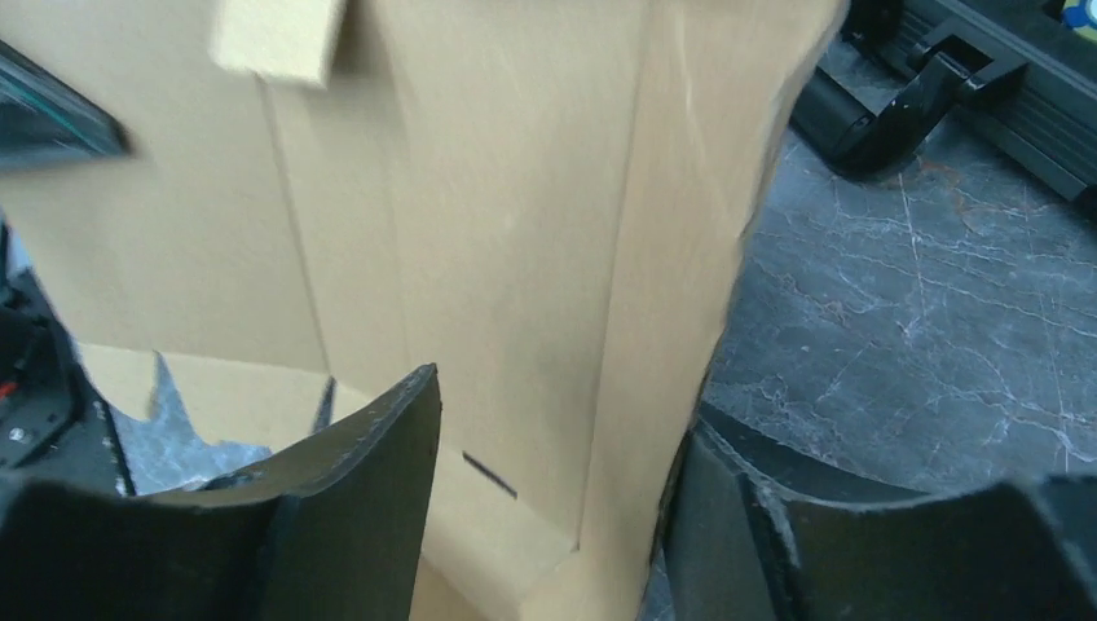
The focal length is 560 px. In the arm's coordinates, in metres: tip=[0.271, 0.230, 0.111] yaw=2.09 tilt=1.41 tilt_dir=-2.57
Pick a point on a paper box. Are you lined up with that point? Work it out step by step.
Paper box: at (458, 194)
Where the gripper would land if it went straight down: (620, 467)
Error right in the image ≈ -0.018 m
Error up in the image ≈ 0.051 m
Image right, in the arm's axes = (cos(yaw), sin(yaw)) = (cos(2.09), sin(2.09)) = (-0.496, 0.868)
Image up, in the arm's axes = (-sin(yaw), cos(yaw)) = (-0.868, -0.496)
Move = error right * image right + error up * image up = -0.018 * (-0.496, 0.868) + 0.051 * (-0.868, -0.496) = (-0.035, -0.041) m
Target = tip + move = (0.271, 0.230) + (-0.035, -0.041) = (0.236, 0.189) m
Length of the move = sqrt((-0.035)^2 + (-0.041)^2) = 0.054 m
Lined up (within 0.02 m)? 0.054 >= 0.02, so no
